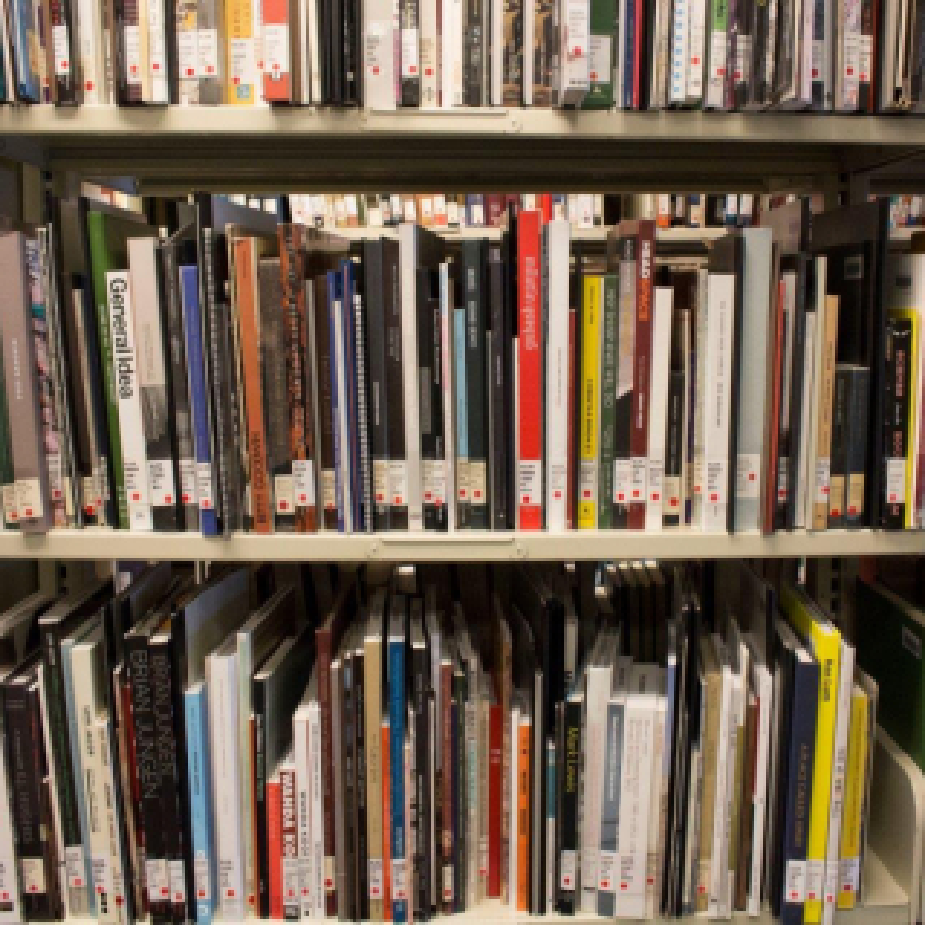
Q1. Distance of the lower shelf located at (x=426, y=547) from the lens, in centimetres? No need to be exact.
A1. 104

Q2. Distance of the red book spine located at (x=530, y=371) from the lens, in centimetres? No need to be exact.
A2. 103

Q3. Distance of the thick book located at (x=911, y=689) from the lens, in centimetres? No need to be exact.
A3. 113

Q4. Distance of the spot at pixel (x=845, y=591) from the lens, in centimetres? No need to be exact.
A4. 129

